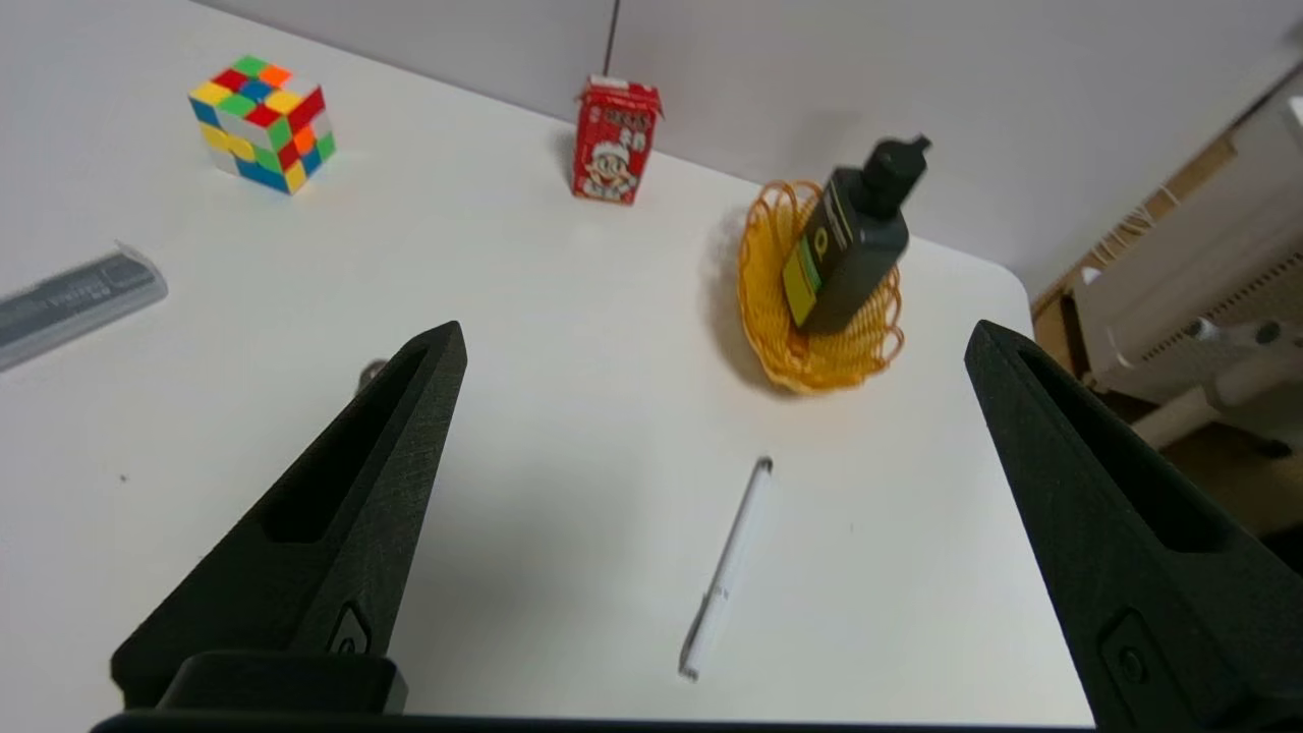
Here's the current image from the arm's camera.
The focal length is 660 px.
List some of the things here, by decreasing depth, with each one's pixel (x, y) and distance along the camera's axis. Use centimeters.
1. red small box: [617, 119]; 45.7 cm
2. yellow woven basket: [793, 360]; 42.5 cm
3. colorful puzzle cube: [261, 121]; 40.9 cm
4. dark green bottle: [856, 231]; 38.2 cm
5. white pen: [709, 619]; 34.7 cm

